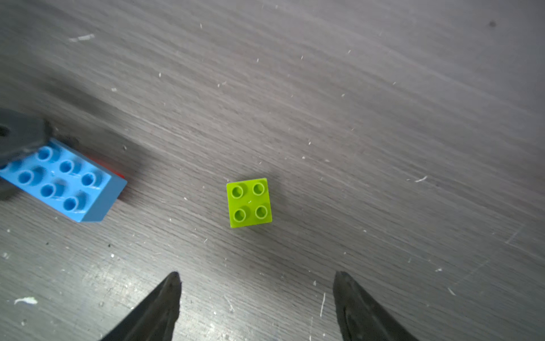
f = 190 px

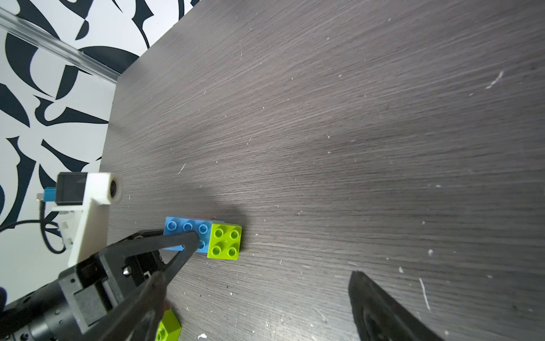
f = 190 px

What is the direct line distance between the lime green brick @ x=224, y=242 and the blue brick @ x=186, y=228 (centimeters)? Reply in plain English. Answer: ~4.3 centimeters
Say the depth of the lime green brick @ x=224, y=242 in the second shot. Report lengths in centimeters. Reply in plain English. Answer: I'd estimate 19.8 centimeters.
